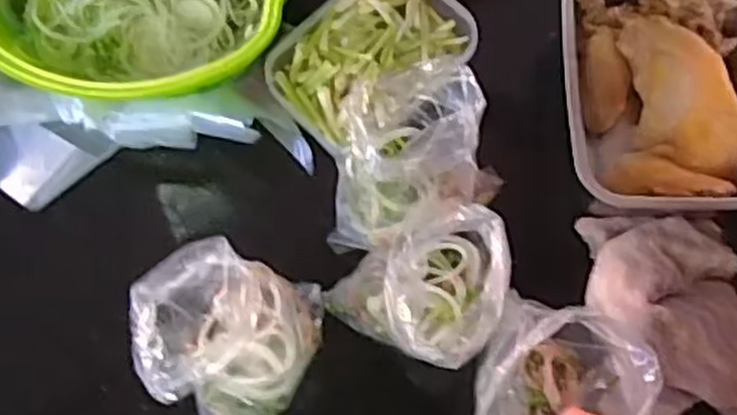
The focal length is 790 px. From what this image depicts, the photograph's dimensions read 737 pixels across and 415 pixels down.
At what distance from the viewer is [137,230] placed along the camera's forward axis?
688 millimetres

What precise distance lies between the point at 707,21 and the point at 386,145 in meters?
0.263

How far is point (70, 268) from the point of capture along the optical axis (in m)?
0.667

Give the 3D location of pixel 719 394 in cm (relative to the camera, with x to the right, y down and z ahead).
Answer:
(22.8, 12.0, 51.9)

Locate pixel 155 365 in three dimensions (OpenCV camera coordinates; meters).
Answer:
(-0.115, 0.084, 0.440)

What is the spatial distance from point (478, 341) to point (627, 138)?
0.237 meters

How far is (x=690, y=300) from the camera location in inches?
21.03

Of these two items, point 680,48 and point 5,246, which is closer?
point 680,48

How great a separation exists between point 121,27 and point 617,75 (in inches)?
15.03

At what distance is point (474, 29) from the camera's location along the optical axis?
0.589 meters

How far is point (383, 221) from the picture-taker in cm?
56.0

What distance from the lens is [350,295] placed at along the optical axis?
0.577 metres

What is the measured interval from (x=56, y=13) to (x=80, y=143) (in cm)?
10.4

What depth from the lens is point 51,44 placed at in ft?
1.957

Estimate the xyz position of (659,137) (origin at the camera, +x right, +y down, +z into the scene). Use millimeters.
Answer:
(220, -54, 589)

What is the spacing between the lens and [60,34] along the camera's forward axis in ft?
1.911

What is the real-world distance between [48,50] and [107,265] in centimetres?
18.3

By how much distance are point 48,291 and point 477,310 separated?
36.7 centimetres

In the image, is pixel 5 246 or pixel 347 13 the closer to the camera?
pixel 347 13

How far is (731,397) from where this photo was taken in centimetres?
52.1
